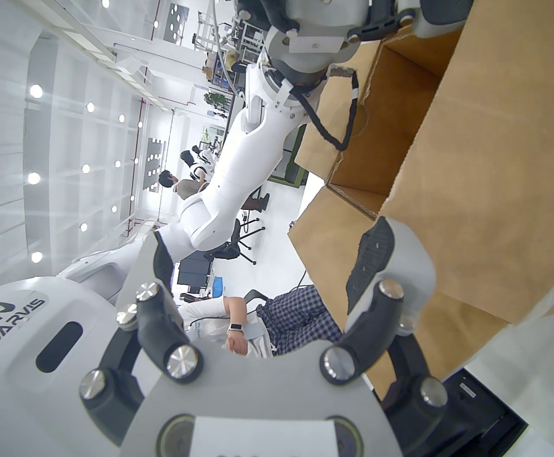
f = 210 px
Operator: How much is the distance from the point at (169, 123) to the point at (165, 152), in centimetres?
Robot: 84 centimetres
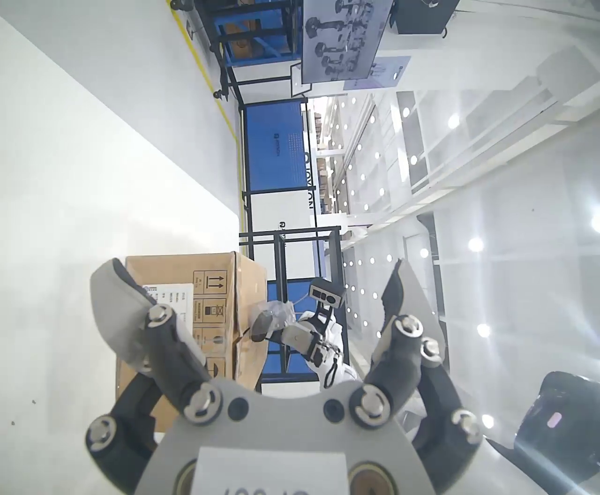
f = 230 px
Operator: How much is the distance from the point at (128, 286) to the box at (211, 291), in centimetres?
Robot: 25 centimetres
